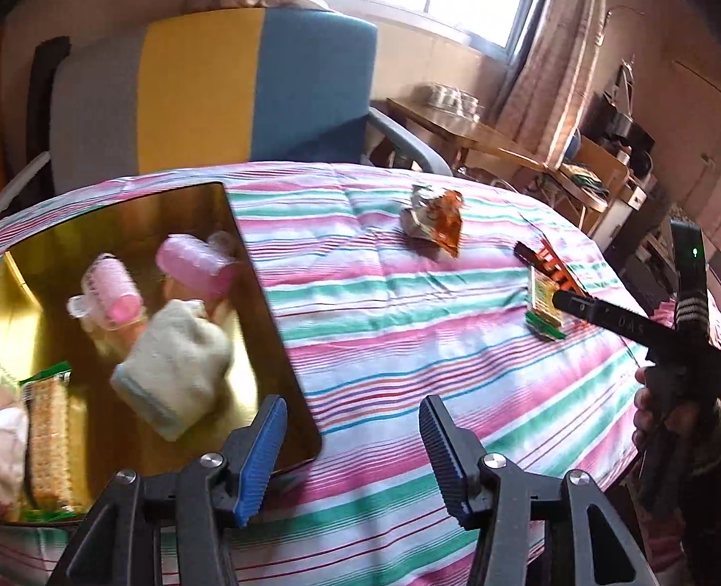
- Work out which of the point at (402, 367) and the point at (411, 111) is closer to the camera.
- The point at (402, 367)
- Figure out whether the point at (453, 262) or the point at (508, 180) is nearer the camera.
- The point at (453, 262)
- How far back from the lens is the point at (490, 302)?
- 30.7 cm
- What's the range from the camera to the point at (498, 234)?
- 42.6 cm
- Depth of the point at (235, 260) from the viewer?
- 22.2 cm
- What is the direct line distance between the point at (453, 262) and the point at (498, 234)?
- 13.8 cm
